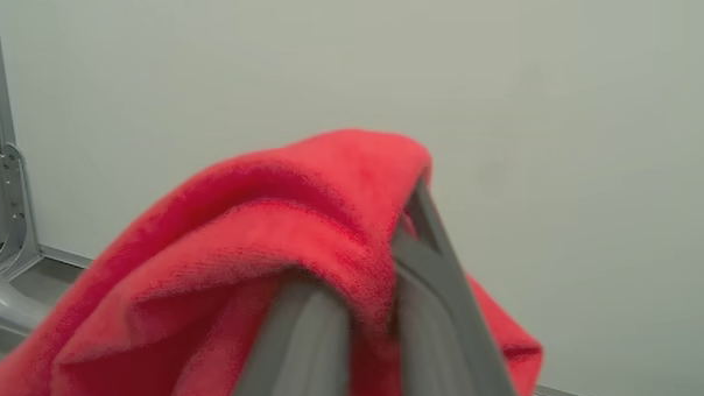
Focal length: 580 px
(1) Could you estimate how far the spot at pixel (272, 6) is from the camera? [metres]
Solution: 0.579 metres.
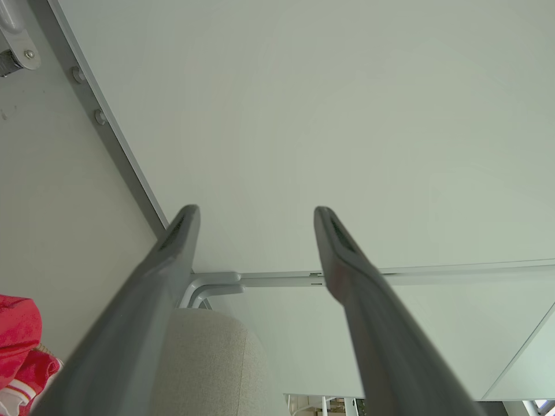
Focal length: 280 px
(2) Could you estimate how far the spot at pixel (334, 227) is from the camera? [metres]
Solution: 0.094 metres.
